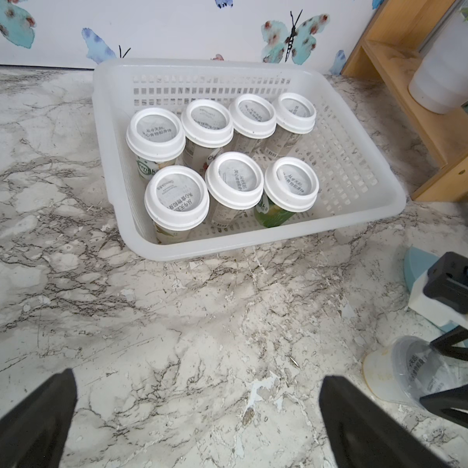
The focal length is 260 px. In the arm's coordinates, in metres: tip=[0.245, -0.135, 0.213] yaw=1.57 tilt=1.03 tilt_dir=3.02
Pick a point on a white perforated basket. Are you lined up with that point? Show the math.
White perforated basket: pixel (262, 237)
Spot straight below the gripper: (155, 400)
Offset right in the image ≈ 0.084 m
Offset up in the image ≈ 0.125 m
Image right, in the arm's axes = (cos(yaw), sin(yaw)) = (cos(1.57), sin(1.57)) = (0.001, 1.000)
Image up, in the arm's axes = (-sin(yaw), cos(yaw)) = (-1.000, 0.001)
Move = offset right × image right + offset up × image up = 0.084 × (0.001, 1.000) + 0.125 × (-1.000, 0.001) = (-0.125, 0.084) m
New position = tip + move = (0.245, -0.135) + (-0.125, 0.084) = (0.120, -0.051) m
Distance to move = √((-0.125)² + 0.084²) = 0.151 m
Lined up (within 0.02 m)? 0.151 ≥ 0.02, so no
